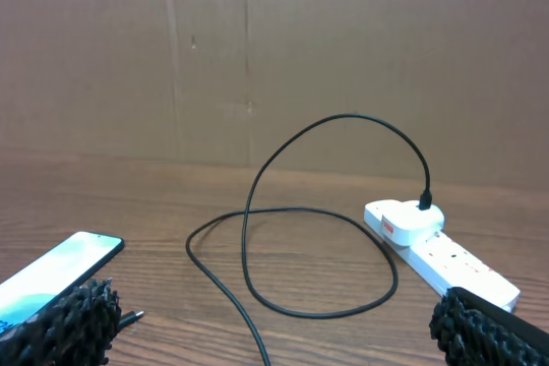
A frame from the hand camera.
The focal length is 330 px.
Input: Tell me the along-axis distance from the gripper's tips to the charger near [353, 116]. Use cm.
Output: 33.8 centimetres
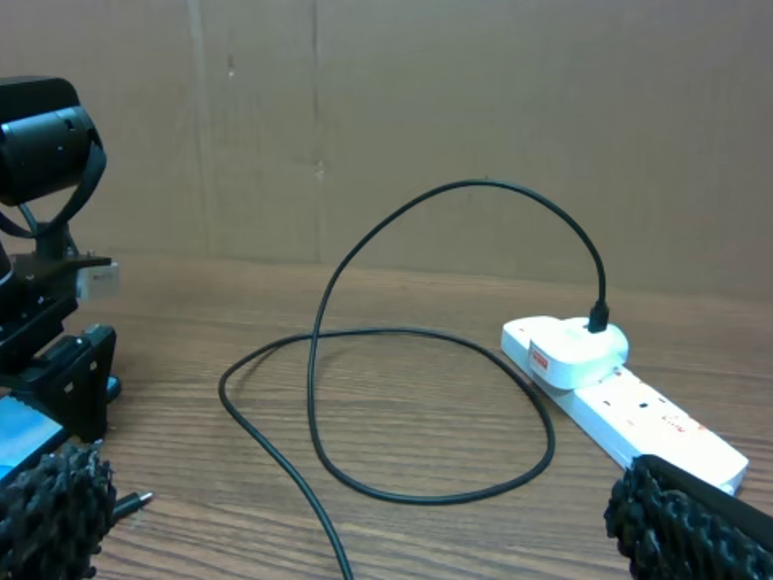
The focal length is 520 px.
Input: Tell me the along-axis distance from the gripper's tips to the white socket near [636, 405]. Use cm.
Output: 22.4 centimetres
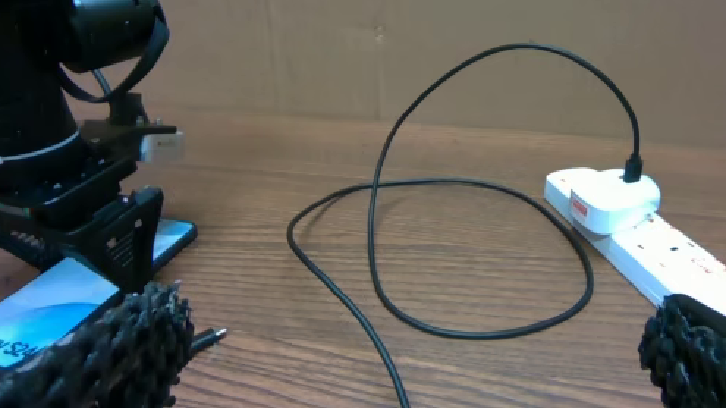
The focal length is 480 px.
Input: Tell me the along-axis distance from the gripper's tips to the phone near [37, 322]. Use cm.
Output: 16.5 centimetres
